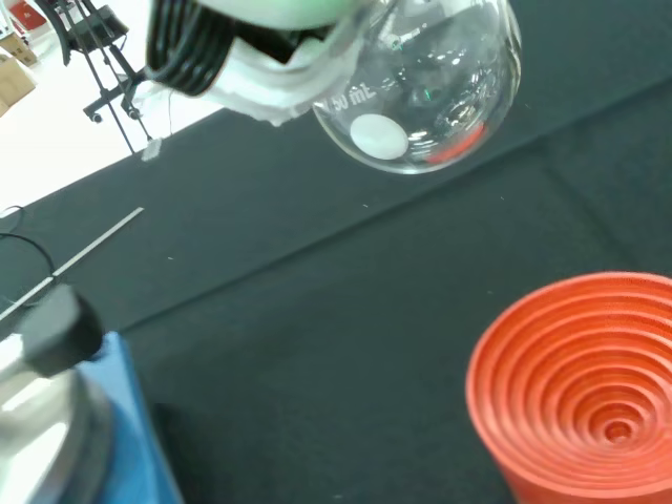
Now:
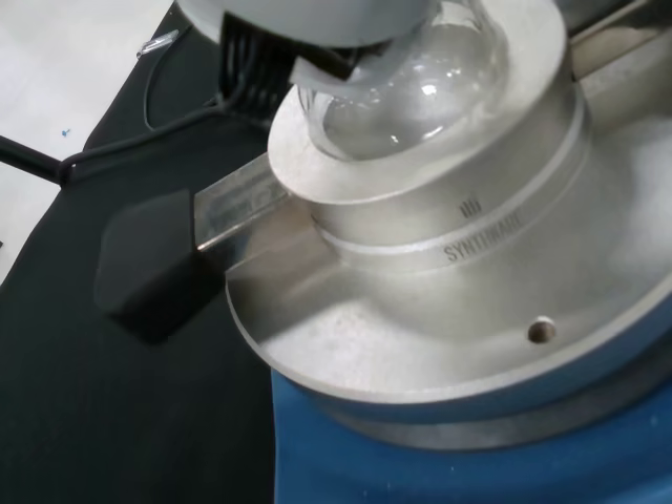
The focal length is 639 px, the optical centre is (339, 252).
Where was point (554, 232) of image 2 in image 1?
out of view
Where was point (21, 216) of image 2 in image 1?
out of view
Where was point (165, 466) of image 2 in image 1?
out of view
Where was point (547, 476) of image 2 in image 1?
out of view
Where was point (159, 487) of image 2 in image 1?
out of view
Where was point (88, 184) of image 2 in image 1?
out of view
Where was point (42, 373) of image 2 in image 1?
out of view
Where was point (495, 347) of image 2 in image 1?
out of view
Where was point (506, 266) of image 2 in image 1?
out of view
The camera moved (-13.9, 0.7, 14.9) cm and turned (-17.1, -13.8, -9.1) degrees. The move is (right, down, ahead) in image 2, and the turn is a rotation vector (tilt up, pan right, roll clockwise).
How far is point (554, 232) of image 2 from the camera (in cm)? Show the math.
Same point in image 1: out of view, so can't triangulate
Depth by eye ≈ 14.3 cm
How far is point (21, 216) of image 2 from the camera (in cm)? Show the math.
Same point in image 1: out of view, so can't triangulate
Depth by eye ≈ 243.3 cm
